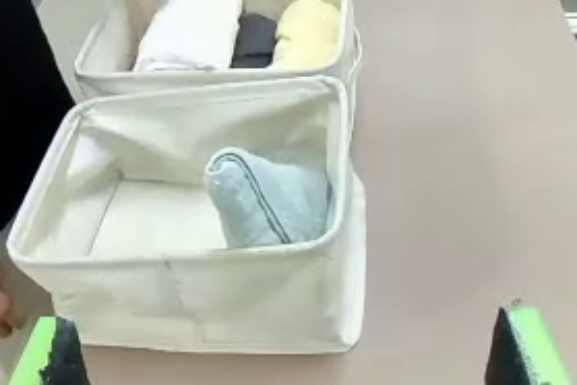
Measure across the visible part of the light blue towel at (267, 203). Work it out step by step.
Real span ≈ 6.4 cm
Edges: (267, 160), (267, 245)
Span in the image = 245 − 160 = 85 px
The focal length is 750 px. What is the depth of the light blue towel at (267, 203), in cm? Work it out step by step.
Distance from the camera = focal length × real span / span in the image = 750 × 6.4 / 85 = 56.5 cm
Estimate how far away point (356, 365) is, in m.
0.610
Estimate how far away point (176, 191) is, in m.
0.783
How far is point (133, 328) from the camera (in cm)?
62.5
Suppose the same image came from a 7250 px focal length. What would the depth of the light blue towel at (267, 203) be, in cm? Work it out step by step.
Distance from the camera = focal length × real span / span in the image = 7250 × 6.4 / 85 = 545.9 cm
